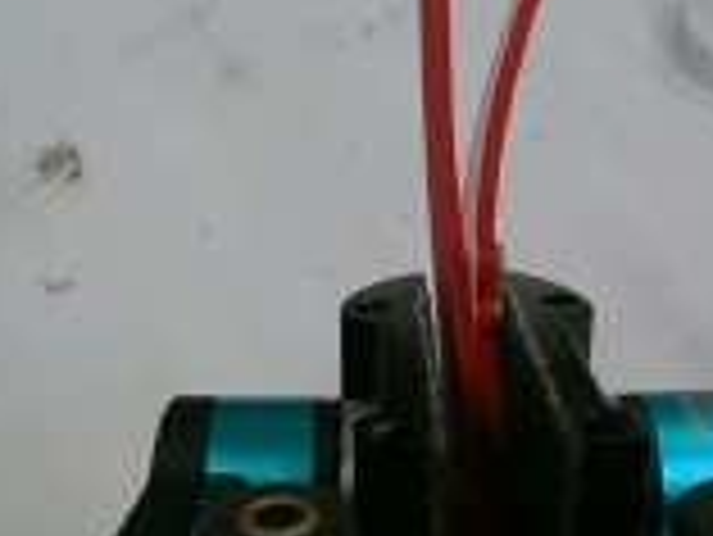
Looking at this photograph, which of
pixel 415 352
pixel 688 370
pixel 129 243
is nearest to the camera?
pixel 415 352

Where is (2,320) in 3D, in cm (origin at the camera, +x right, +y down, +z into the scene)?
(-11.8, 1.8, 32.7)

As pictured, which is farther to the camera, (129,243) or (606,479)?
(129,243)

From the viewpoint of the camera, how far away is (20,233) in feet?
1.140

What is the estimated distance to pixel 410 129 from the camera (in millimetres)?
349

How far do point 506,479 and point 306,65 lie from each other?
0.295 metres

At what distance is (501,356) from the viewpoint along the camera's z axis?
10.5cm

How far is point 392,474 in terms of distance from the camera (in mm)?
78

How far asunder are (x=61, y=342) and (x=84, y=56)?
0.133 meters

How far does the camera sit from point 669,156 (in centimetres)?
32.4

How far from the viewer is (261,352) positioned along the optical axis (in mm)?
305

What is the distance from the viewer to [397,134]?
0.348m

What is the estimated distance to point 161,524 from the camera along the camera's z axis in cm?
7.8

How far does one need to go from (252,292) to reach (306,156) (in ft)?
0.190

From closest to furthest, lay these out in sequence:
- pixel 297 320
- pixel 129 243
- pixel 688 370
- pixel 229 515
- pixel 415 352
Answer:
pixel 229 515
pixel 415 352
pixel 688 370
pixel 297 320
pixel 129 243

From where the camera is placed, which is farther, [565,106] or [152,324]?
[565,106]

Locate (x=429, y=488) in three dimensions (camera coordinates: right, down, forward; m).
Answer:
(0.006, 0.018, 0.078)

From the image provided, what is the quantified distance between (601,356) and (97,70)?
22.5 cm

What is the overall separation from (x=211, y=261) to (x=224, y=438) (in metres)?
0.247

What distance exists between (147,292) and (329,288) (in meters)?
0.061

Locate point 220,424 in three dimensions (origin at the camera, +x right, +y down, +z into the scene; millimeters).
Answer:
(-12, 14, 86)

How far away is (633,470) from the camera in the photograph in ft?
0.250
